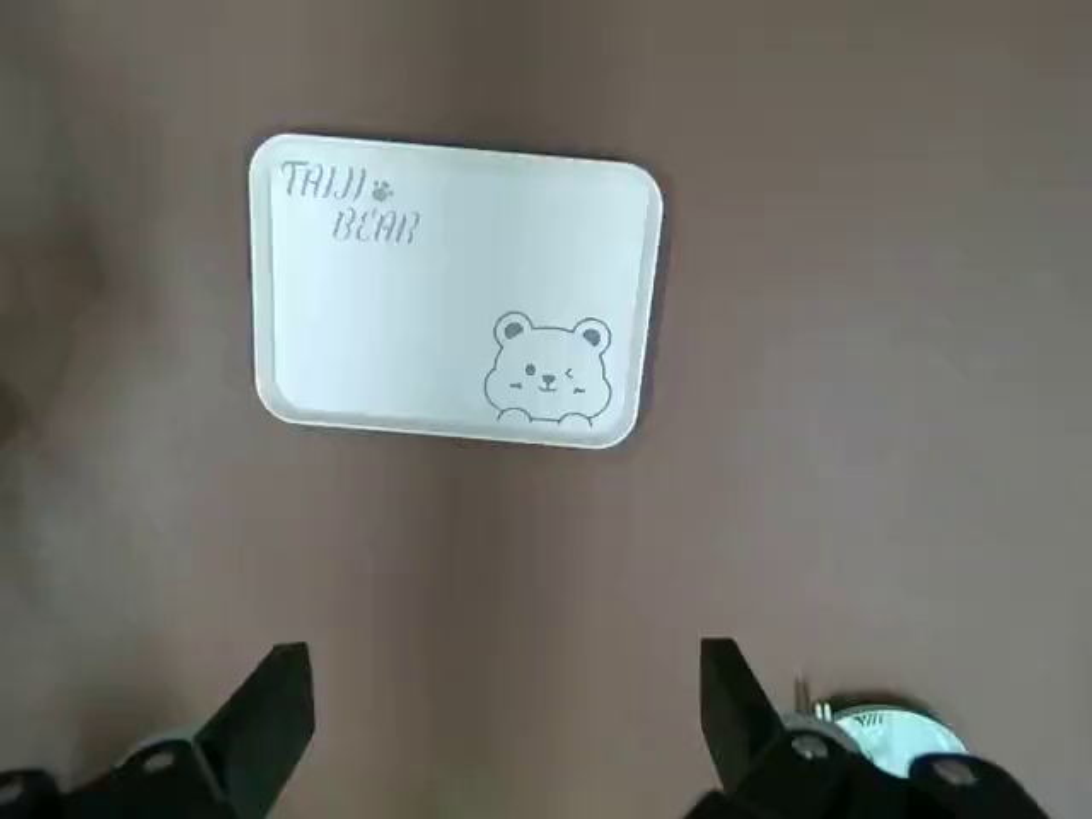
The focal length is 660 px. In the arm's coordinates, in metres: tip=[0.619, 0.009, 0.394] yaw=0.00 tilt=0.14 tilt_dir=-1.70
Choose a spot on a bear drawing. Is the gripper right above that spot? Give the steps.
Bear drawing: at (548, 376)
Going straight down, the gripper lands at: (547, 359)
Gap right in the picture ≈ 0.000 m
Gap up in the picture ≈ -0.014 m
Picture right, in the arm's axes = (cos(yaw), sin(yaw)) = (cos(0.00), sin(0.00)) = (1.000, 0.000)
Picture up, in the arm's axes = (-sin(yaw), cos(yaw)) = (0.000, 1.000)
Move = gap right * picture right + gap up * picture up = 0.000 * (1.000, 0.000) + (-0.014) * (0.000, 1.000) = (0.000, -0.014) m
New position = tip + move = (0.619, 0.009) + (0.000, -0.014) = (0.619, -0.005) m
Distance to move = sqrt(0.000^2 + (-0.014)^2) = 0.014 m
Lined up (within 0.02 m)? 0.014 < 0.02, so yes
